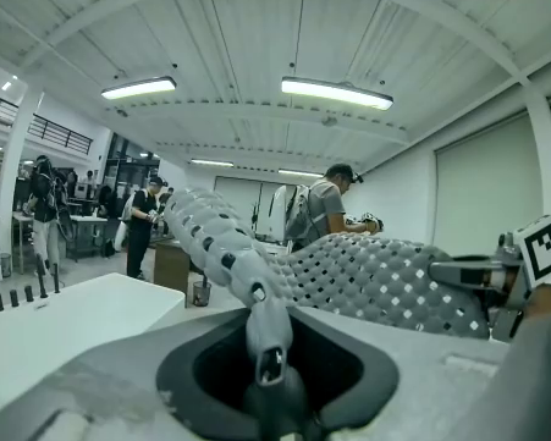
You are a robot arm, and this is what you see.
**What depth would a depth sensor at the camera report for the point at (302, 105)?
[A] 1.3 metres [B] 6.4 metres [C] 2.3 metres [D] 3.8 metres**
[C] 2.3 metres

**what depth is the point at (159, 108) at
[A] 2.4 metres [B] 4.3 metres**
[A] 2.4 metres

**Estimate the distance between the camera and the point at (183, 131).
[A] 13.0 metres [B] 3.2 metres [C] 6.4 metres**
[B] 3.2 metres

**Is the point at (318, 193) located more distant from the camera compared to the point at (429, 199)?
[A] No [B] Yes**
[A] No

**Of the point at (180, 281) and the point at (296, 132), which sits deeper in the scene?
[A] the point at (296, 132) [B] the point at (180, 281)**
[A] the point at (296, 132)

